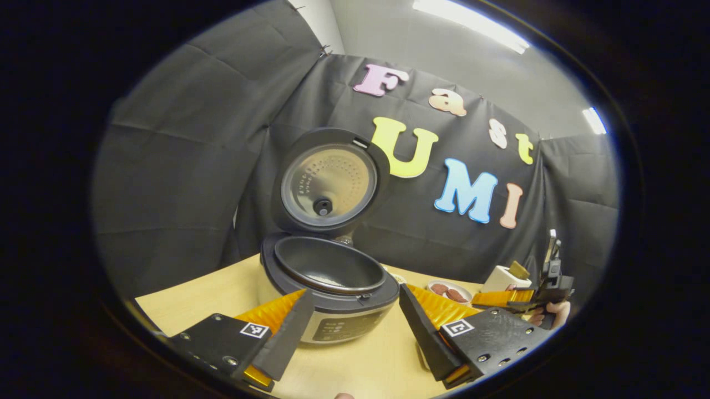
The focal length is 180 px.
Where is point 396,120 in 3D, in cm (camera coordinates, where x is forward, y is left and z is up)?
(87.2, -23.1, 53.0)

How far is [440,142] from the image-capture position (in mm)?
854

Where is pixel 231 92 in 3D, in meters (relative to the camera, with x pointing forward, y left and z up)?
(0.491, 0.558, 0.570)

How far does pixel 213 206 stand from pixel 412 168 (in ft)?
3.230

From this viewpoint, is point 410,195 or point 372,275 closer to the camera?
point 372,275

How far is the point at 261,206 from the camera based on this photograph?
82.5 centimetres

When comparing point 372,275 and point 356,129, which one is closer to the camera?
point 372,275

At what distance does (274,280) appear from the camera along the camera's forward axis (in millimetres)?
212

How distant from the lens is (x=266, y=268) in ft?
0.766

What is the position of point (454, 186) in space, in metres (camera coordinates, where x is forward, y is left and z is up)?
(0.854, -0.542, 0.108)

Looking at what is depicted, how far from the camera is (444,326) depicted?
2.49 inches

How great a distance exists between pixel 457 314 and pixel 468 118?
1.186m

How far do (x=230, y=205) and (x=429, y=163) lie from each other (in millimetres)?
1034

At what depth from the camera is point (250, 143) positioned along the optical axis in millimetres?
725

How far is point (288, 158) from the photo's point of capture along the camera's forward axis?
30.1cm

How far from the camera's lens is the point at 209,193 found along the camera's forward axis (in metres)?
0.570

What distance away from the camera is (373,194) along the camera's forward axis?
44.8 cm

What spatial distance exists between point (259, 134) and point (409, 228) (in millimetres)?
959

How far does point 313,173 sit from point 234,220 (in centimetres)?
75.6

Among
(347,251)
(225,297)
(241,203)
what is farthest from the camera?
(241,203)

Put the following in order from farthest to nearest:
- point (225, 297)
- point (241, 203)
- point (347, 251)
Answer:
point (241, 203), point (347, 251), point (225, 297)

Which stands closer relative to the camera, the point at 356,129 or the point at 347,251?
the point at 347,251

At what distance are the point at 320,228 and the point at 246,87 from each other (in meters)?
0.846
